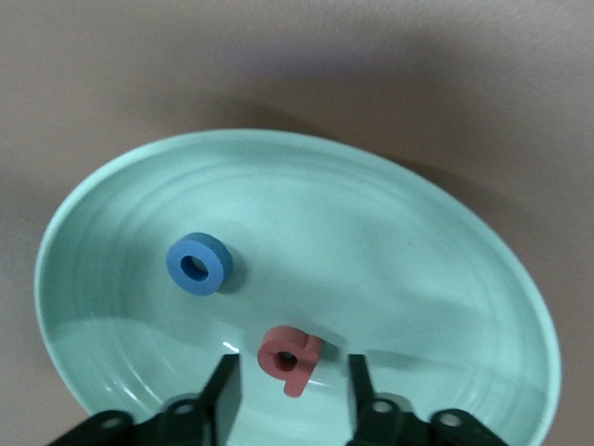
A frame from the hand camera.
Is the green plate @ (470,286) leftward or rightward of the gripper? right
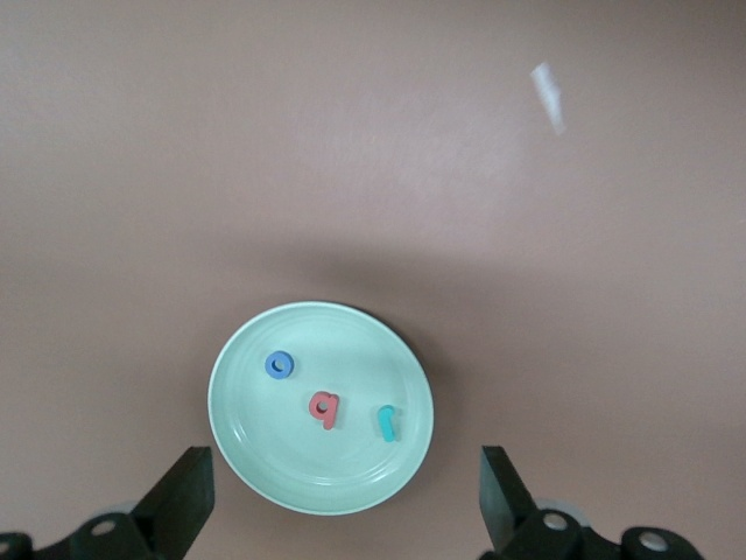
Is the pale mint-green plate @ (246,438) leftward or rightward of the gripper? left
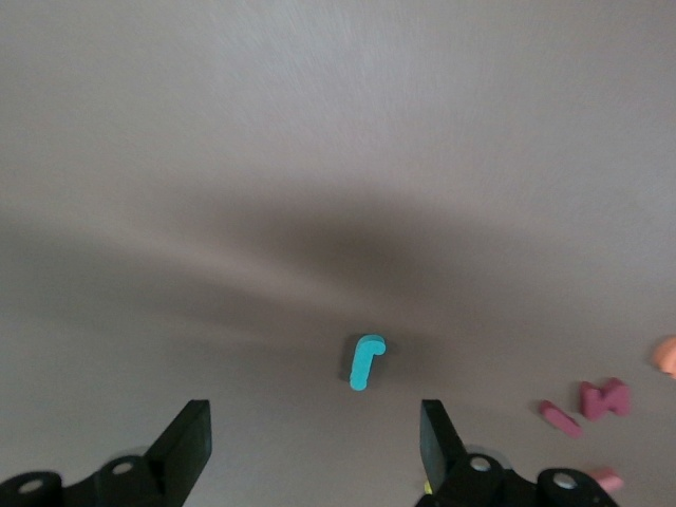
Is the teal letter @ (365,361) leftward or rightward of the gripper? right
